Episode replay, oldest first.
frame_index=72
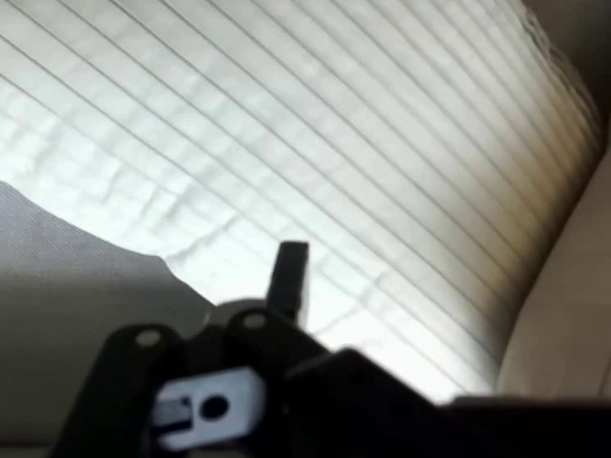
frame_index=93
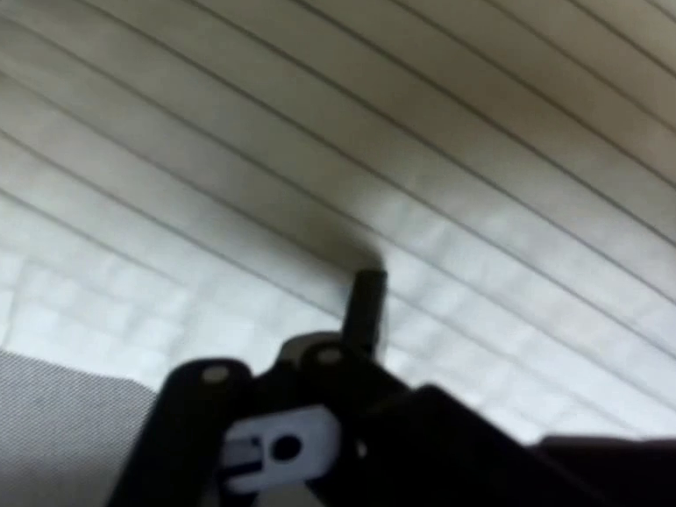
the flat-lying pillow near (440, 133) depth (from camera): 15.7 cm
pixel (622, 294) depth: 16.0 cm
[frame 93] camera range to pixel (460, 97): 15.7 cm
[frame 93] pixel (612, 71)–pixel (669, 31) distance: 2.1 cm
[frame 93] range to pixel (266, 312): 16.3 cm
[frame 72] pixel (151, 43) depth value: 26.9 cm
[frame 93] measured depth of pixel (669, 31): 16.1 cm
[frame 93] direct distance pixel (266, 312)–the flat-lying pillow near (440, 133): 6.2 cm
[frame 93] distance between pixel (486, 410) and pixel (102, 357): 10.0 cm
